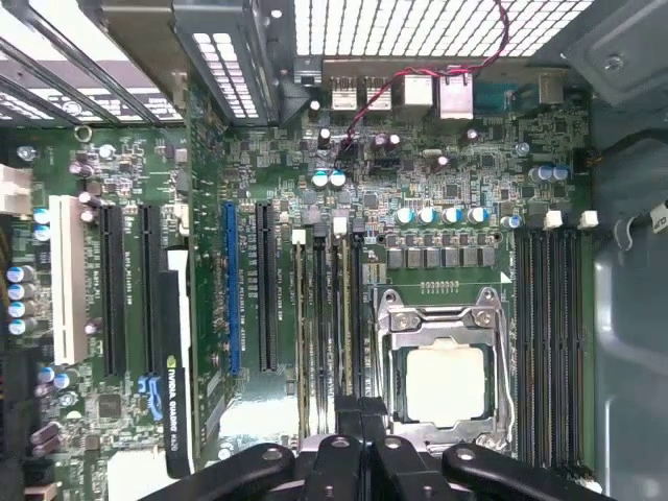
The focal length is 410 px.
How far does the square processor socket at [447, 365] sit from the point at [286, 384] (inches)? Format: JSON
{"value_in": 3.5}
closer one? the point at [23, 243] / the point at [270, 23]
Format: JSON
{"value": "point at [270, 23]"}
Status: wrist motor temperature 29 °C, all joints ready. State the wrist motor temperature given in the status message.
The wrist motor temperature is 29 °C.
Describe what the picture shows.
A black gripper is positioned over a green computer motherboard inside a metal case, with a processor in its socket, memory slots, expansion slots and an Nvidia Quadro graphics card in view.
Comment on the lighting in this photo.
The scene is brightly lit, with the top of the processor and some other pale areas looking washed out.
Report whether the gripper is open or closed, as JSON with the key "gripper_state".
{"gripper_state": "closed"}
